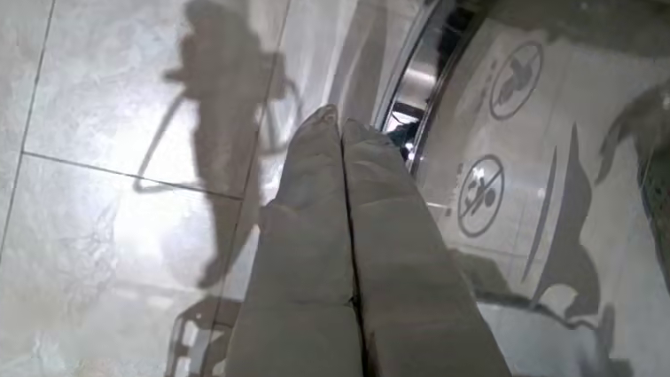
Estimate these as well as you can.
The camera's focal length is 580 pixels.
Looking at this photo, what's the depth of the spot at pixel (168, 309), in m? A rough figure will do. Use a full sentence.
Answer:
The spot at pixel (168, 309) sits 0.91 m from the camera.
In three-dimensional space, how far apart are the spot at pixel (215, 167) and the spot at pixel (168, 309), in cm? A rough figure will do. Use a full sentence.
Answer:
In the real scene, the spot at pixel (215, 167) and the spot at pixel (168, 309) are separated by 24 cm, point to point.
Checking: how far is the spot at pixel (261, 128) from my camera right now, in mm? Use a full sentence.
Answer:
In camera coordinates, the spot at pixel (261, 128) has a depth of 891 mm.
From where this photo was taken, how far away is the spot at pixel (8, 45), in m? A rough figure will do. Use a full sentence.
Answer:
From where the picture was taken, the spot at pixel (8, 45) is about 0.80 m away.
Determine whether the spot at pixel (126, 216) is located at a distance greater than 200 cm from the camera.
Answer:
No
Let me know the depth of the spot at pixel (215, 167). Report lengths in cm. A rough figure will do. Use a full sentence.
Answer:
The distance from the camera to the spot at pixel (215, 167) is 89 cm.
